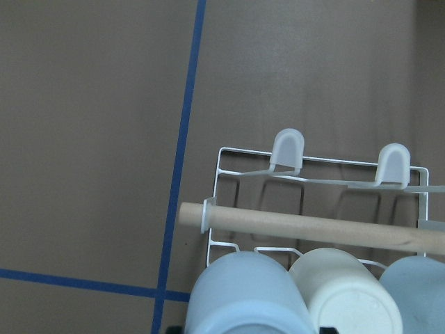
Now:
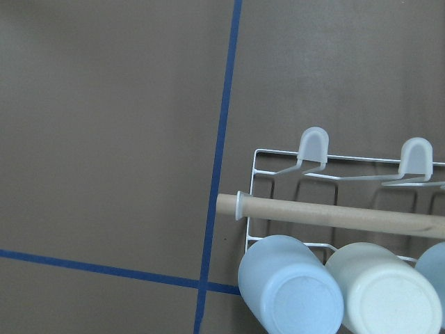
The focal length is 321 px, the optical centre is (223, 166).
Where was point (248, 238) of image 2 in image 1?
[211, 243]
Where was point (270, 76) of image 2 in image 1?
[237, 70]
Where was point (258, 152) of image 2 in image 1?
[223, 151]
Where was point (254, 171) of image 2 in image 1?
[218, 171]
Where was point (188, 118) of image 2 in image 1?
[147, 111]
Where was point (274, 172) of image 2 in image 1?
[240, 173]
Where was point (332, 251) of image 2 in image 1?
[297, 256]
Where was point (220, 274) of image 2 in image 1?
[180, 281]
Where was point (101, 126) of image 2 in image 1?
[45, 116]
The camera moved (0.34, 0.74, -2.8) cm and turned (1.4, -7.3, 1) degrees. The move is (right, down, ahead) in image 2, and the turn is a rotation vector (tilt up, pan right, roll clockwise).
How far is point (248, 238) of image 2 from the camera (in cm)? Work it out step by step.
In image 1: (211, 243)
Lens distortion: small
With the camera's turn undone = (211, 243) rotated by (-1.4, 7.3, -1) degrees = (253, 251)
Disparity in y = 251 − 238 = 13 px
Pixels from centre = 251 − 166 = 85 px
Depth = (focal length × move down − pixels from centre × move ahead) / disparity = (321 × 0.74 − 85 × (-2.8)) / 13 = (237.54 − (-238)) / 13 = 475.54 / 13 = 36.6 cm
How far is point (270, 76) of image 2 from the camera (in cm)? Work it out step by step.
In image 1: (237, 70)
Lens distortion: small
With the camera's turn undone = (237, 70) rotated by (-1.4, 7.3, -1) degrees = (277, 77)
Disparity in x = 277 − 270 = 7 px, too small to triangulate
Depth by eye ≈ 40.2 cm
